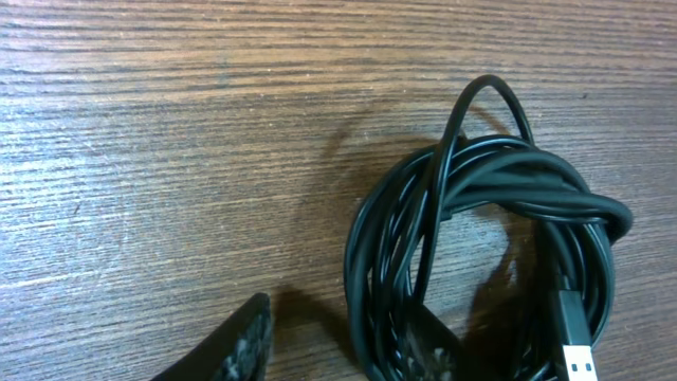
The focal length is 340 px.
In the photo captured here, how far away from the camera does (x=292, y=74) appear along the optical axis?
0.357 ft

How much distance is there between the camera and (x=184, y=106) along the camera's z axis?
0.330 ft

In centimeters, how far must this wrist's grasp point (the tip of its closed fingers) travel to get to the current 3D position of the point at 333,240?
2.4

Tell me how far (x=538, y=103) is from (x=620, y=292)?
8.6 centimetres

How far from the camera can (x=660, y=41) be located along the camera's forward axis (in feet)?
0.492

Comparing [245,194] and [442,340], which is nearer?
[442,340]

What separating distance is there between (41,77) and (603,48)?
0.655 ft

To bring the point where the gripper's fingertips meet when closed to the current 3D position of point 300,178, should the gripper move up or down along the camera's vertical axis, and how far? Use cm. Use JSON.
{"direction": "up", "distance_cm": 3.8}

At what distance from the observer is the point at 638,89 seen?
14.6cm

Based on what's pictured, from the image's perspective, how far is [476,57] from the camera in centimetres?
12.6

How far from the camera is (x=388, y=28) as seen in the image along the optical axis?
0.118 metres

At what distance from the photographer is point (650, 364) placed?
0.143 m

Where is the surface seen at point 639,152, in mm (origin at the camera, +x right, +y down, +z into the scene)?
(128, -16, 145)

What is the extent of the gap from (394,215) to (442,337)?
0.041 meters

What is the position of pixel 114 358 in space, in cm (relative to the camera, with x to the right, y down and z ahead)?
(-6.2, 4.6, 9.4)

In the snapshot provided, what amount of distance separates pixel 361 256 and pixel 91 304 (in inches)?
2.98

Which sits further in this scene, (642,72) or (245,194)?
(642,72)

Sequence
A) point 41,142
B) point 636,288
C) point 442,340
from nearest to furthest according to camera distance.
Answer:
point 442,340, point 41,142, point 636,288

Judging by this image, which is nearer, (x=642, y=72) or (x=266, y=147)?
(x=266, y=147)

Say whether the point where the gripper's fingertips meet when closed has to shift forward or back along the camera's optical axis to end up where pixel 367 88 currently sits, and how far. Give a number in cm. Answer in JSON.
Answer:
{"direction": "forward", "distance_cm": 2.0}

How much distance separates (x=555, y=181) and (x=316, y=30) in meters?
0.093

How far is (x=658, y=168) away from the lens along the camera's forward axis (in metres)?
0.147

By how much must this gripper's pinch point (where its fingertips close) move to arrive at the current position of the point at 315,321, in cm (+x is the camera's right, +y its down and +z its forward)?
(-0.6, 0.7, 1.3)

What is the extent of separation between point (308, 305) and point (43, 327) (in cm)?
7.1

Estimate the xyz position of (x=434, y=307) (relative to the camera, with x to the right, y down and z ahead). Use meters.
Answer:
(0.033, 0.040, 0.119)

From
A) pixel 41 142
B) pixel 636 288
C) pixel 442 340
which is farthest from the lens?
pixel 636 288

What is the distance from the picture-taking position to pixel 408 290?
0.334 ft
